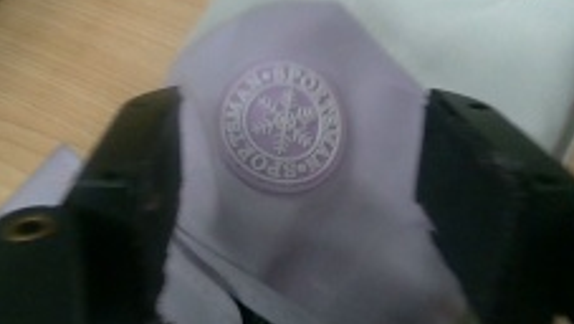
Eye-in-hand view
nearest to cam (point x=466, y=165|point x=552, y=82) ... point x=466, y=165
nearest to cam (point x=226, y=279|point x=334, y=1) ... point x=226, y=279
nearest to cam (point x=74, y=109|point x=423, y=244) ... point x=423, y=244
